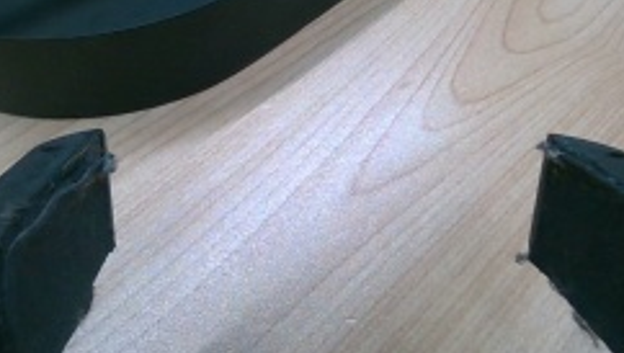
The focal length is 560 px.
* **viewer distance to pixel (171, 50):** 0.148 m
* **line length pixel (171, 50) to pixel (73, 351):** 0.079 m
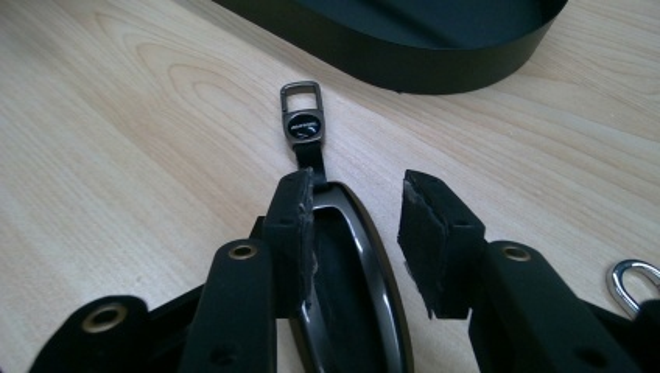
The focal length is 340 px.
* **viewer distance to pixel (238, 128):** 0.173 m
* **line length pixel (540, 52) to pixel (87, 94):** 0.259 m
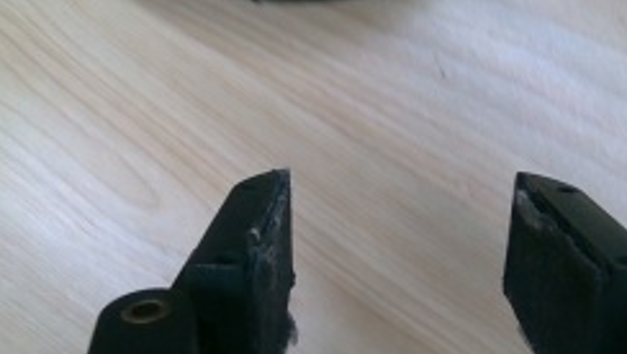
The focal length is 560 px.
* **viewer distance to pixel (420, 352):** 0.158 m
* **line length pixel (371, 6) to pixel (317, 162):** 0.050 m
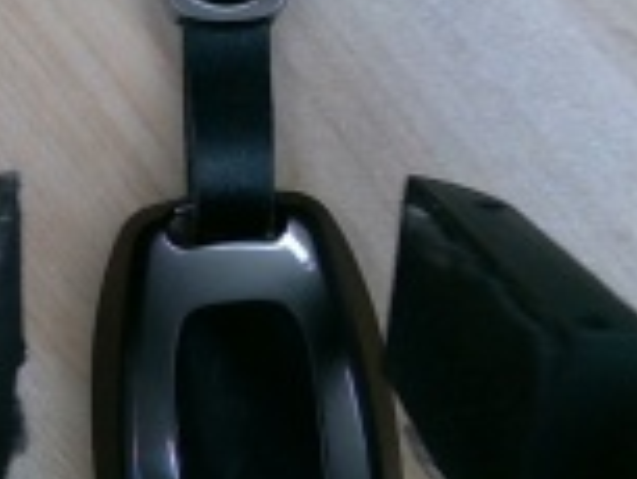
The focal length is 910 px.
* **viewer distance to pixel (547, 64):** 0.143 m
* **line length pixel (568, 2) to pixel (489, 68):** 0.016 m
